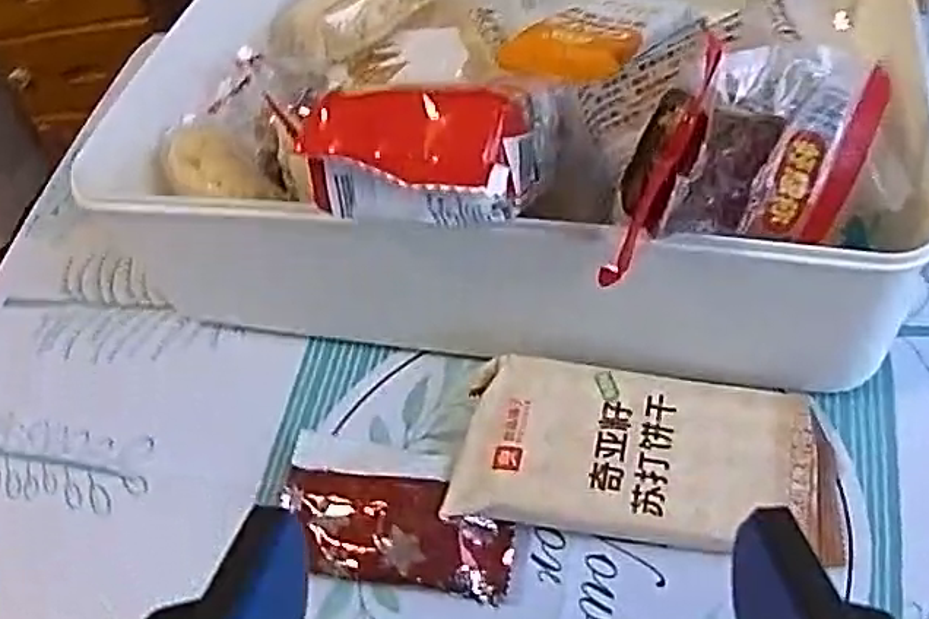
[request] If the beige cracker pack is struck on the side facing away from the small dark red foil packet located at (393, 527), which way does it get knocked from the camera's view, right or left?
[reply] left
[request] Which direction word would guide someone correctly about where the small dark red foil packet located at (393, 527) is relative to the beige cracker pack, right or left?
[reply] left
